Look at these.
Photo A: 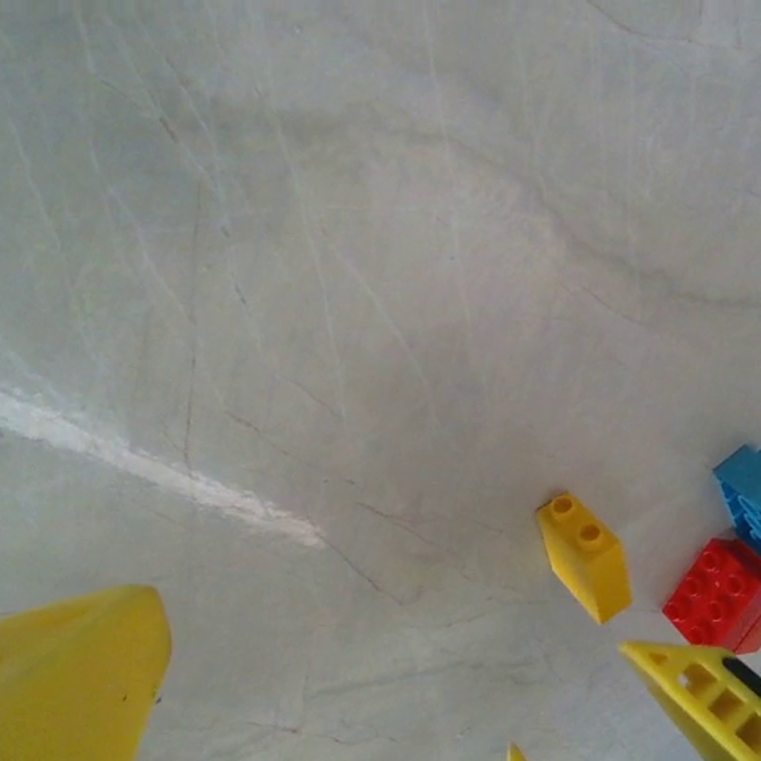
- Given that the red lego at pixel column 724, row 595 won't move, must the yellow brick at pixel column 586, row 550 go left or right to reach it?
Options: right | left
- right
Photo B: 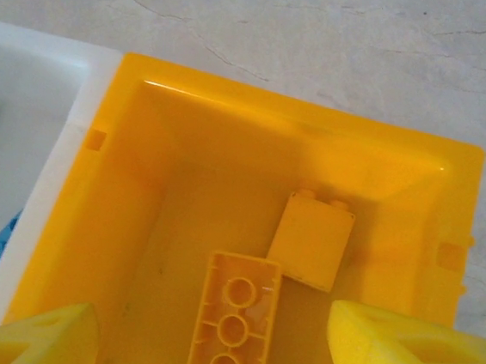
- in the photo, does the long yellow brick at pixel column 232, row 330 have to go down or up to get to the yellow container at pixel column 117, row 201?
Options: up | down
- up
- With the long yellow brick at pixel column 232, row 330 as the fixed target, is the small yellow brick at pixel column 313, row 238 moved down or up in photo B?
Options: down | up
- down
